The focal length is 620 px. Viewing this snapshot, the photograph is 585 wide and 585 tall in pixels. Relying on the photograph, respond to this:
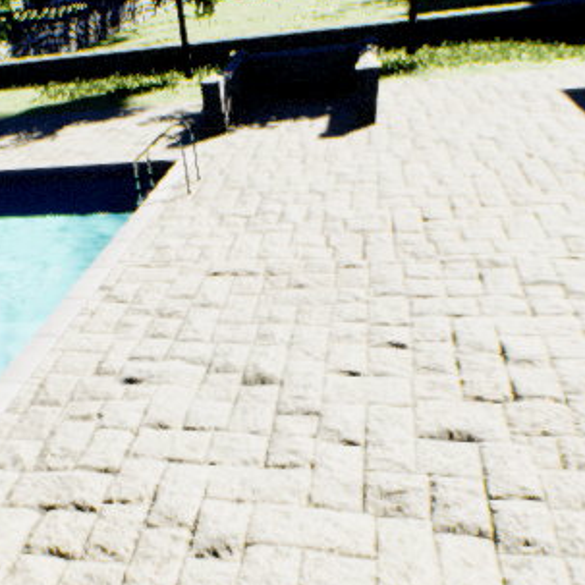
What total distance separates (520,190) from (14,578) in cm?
817

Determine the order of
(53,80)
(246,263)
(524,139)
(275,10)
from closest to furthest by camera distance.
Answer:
(246,263), (524,139), (53,80), (275,10)

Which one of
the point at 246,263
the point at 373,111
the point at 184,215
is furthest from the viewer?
the point at 373,111

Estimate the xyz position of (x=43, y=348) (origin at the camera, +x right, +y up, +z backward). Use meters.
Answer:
(-2.64, -0.60, -6.21)

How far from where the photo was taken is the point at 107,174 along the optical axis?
12.4 metres

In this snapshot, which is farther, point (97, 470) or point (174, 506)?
point (97, 470)

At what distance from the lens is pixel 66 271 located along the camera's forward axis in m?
13.6

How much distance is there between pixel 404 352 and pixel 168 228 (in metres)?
4.52

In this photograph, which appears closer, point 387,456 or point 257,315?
point 387,456

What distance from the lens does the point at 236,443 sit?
4879mm

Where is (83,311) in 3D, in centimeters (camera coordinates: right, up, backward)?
(-246, -24, -698)

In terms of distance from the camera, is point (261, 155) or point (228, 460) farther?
point (261, 155)

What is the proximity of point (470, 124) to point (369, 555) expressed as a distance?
33.6 ft

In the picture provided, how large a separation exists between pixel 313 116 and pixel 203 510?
11.3 meters

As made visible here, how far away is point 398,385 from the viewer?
17.9 ft

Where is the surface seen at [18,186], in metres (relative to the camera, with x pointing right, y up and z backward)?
(-5.82, 2.21, -12.70)

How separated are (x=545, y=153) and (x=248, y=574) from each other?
8.98 meters

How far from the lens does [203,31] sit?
30.8 m

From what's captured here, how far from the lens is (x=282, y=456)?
472cm

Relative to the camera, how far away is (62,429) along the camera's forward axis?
5.11 meters

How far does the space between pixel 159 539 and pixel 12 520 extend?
1.17 m

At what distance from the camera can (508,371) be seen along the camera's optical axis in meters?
5.58

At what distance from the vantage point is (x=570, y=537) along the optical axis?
13.1ft
